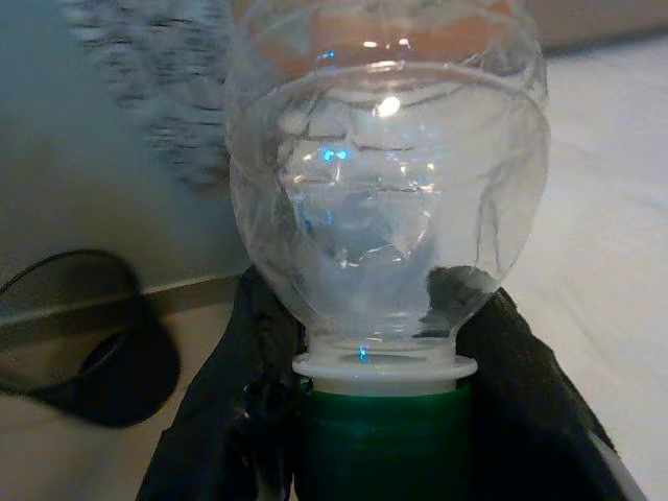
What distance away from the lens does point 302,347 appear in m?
0.071

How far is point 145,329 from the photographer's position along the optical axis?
0.838 meters

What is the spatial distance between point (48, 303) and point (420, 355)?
98.4cm

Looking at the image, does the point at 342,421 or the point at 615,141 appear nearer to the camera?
the point at 342,421

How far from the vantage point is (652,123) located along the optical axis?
31.4 centimetres

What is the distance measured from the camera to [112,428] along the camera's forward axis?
0.841m

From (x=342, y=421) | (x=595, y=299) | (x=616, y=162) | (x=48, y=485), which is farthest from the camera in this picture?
(x=48, y=485)

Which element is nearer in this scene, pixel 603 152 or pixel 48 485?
pixel 603 152

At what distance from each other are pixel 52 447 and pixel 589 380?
0.977 m

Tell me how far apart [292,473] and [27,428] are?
3.419 feet

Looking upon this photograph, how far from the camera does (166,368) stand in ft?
2.843

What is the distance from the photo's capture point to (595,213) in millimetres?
265

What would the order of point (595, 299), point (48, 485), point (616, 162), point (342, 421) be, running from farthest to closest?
point (48, 485) → point (616, 162) → point (595, 299) → point (342, 421)

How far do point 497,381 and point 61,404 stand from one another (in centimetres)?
91.8

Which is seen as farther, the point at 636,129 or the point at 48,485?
the point at 48,485

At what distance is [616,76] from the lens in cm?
35.0

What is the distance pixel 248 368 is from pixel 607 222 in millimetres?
272

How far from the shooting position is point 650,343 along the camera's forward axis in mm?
216

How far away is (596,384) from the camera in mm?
208

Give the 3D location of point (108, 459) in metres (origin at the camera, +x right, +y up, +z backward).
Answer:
(-0.435, -0.409, -0.828)

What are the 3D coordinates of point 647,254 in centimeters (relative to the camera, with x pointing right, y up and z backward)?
(18.2, -0.3, -24.7)

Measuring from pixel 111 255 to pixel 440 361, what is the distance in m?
0.886

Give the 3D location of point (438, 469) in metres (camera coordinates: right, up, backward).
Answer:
(0.015, -0.031, -0.060)
